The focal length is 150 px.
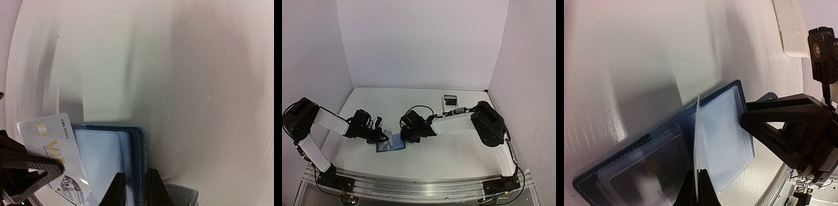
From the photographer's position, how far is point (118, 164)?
0.099 m

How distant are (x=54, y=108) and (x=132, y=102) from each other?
0.103 metres

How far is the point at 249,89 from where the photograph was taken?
6.3 cm

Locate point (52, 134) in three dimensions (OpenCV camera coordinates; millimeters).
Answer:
(-71, 27, 114)

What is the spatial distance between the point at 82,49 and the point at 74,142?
0.084m

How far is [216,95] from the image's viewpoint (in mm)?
73

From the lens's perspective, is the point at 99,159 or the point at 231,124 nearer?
the point at 231,124

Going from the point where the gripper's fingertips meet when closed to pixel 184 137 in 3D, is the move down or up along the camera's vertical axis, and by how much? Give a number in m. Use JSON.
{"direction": "up", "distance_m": 0.031}

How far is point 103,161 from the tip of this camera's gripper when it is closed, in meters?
0.028

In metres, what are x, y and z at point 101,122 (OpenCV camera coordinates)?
(-0.026, 0.016, 0.116)

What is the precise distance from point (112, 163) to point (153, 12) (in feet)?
0.369

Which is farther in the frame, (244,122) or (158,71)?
(158,71)

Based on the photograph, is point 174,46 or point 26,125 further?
point 26,125

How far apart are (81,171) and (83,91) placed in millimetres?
74

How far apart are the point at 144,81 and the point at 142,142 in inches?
1.55

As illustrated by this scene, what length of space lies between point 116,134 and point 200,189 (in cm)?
6.9

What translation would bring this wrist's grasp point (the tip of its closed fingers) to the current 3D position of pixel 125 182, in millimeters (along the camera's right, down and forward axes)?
(-5, -2, -9)

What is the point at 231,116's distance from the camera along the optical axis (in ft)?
0.227

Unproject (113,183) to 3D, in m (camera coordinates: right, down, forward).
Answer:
(-0.012, 0.045, 0.075)

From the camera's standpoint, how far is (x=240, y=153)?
6.6 cm

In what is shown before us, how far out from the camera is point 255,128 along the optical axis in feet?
0.203

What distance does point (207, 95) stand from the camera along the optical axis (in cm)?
7.6

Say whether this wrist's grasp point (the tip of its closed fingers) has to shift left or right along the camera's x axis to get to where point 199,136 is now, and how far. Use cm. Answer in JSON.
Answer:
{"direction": "right", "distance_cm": 3.9}

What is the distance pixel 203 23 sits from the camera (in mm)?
73

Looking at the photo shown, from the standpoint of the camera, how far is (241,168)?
65 millimetres
